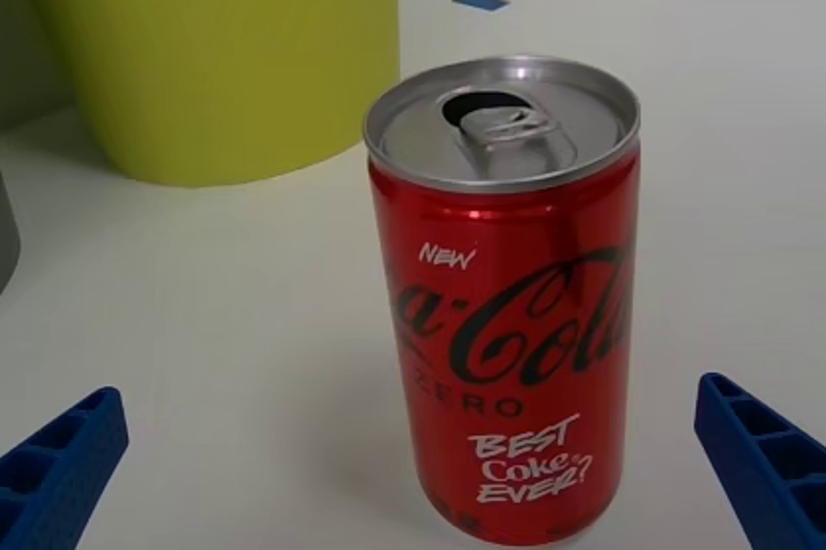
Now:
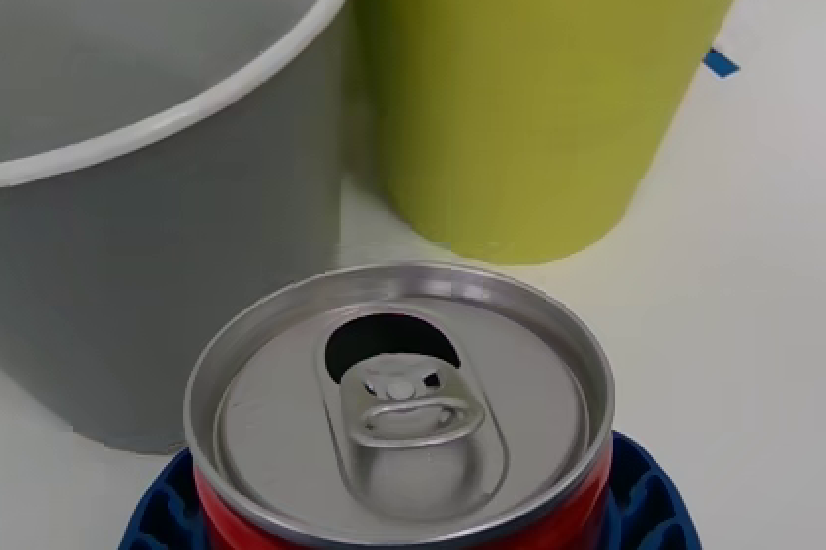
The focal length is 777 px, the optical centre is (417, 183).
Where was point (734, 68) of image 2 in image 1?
[503, 3]
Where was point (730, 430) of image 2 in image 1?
hidden
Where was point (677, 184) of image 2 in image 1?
hidden
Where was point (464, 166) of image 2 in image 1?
[133, 14]
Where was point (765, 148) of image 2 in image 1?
[549, 43]
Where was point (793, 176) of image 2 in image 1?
[582, 54]
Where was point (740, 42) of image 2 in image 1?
out of view
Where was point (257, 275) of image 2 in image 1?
out of view
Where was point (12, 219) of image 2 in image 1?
out of view
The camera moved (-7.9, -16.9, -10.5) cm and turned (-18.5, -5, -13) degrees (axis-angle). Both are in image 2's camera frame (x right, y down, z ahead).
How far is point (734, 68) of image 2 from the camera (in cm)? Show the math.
Same point in image 1: (503, 3)
Lens distortion: small
Corrected for the turn = (503, 3) rotated by (18.5, 5, 13) degrees = (665, -260)
Disparity in y = -260 − 68 = -328 px
Pixels from centre = -260 − 183 = -443 px
Depth = (focal length × move down − pixels from centre × move ahead) ÷ disparity = (777 × (-16.9) − (-443) × (-10.5)) ÷ (-328) = (-13131.3 − 4651.5) ÷ (-328) = -17782.8 ÷ (-328) = 54.2 cm
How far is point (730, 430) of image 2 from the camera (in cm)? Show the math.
Same point in image 1: hidden, so can't triangulate
Depth by eye ≈ 37.3 cm
